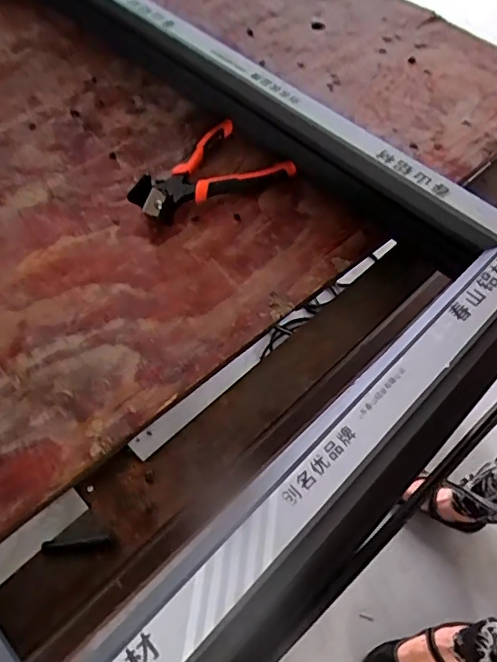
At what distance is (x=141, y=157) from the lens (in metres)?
0.548

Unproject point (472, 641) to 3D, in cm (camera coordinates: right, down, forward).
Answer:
(36.3, 50.3, 81.3)

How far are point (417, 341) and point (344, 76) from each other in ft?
1.472

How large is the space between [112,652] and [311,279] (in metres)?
0.324

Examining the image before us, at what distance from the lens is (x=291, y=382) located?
428mm

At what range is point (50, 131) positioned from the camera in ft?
1.857

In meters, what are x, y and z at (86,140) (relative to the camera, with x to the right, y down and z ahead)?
(-0.182, -0.214, 0.562)

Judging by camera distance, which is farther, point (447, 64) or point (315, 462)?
point (447, 64)

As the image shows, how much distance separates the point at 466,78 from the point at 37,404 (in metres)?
0.639

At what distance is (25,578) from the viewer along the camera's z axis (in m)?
0.347

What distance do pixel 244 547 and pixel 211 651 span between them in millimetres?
51

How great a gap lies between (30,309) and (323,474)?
0.974 ft

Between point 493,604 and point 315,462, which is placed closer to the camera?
point 315,462

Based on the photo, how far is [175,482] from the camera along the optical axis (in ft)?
1.262

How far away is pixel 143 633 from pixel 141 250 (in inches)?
12.94

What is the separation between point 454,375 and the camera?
0.339 m

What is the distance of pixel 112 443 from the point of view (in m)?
0.379

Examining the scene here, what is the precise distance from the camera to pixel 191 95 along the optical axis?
0.598 metres

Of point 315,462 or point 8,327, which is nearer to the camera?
point 315,462

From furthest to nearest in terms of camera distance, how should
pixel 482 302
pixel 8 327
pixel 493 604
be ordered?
1. pixel 493 604
2. pixel 8 327
3. pixel 482 302

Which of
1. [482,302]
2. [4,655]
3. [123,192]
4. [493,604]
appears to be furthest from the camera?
[493,604]

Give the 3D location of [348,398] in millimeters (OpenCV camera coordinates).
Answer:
(65, 44, 323)

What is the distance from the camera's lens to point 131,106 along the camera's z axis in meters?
0.602
